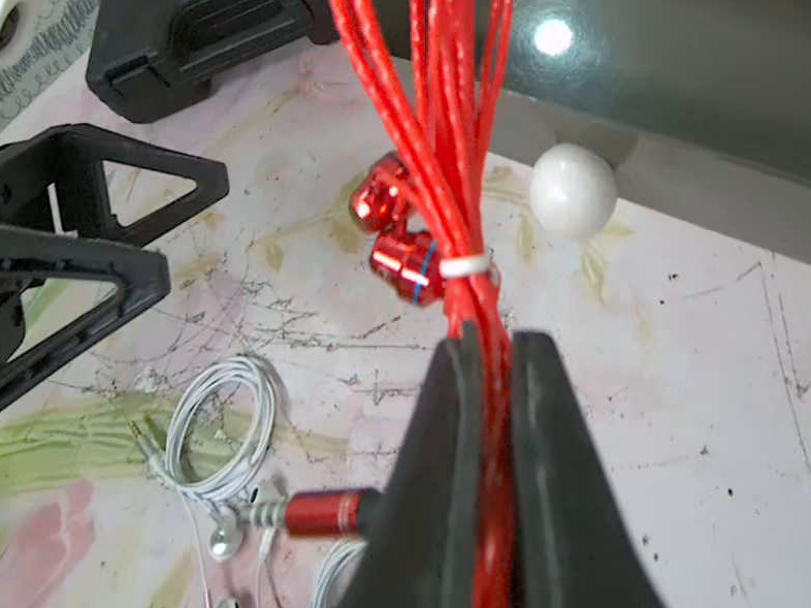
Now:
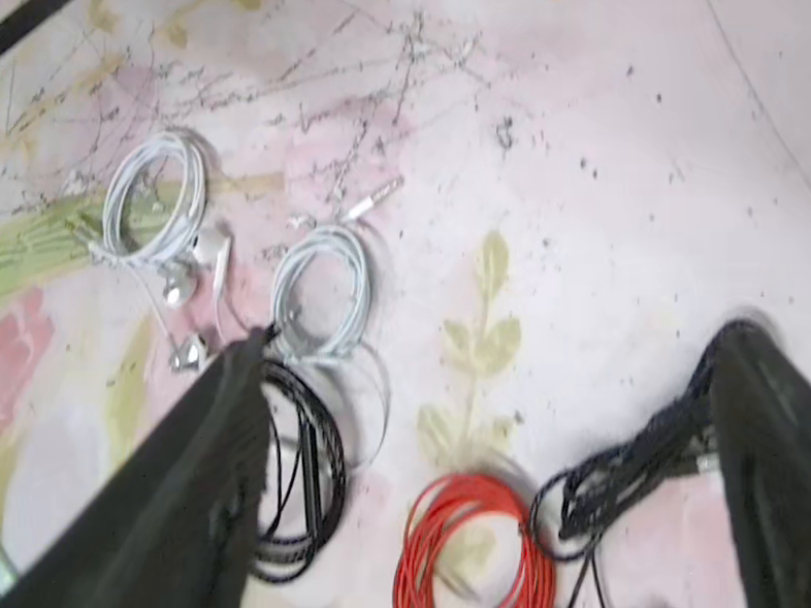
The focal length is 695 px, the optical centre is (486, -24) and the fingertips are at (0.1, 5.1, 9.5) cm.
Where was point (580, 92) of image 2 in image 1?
[652, 456]
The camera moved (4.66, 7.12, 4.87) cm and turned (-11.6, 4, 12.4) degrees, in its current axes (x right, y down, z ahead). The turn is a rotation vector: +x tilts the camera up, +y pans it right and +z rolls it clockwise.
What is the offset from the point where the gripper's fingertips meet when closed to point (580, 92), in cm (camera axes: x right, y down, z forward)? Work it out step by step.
Same point in image 1: (652, 456)
Lens distortion: small, but non-square pixels can throw off triangulation
Depth ≈ 31.3 cm
Right of the camera ≈ 4.2 cm
Down from the camera ≈ 4.9 cm
Offset = (right, down, depth) - fingertips = (4.2, 4.9, 31.3) - (0.1, 5.1, 9.5) = (4.1, -0.2, 21.8) cm
If I closed now, would that point be between the fingertips? no
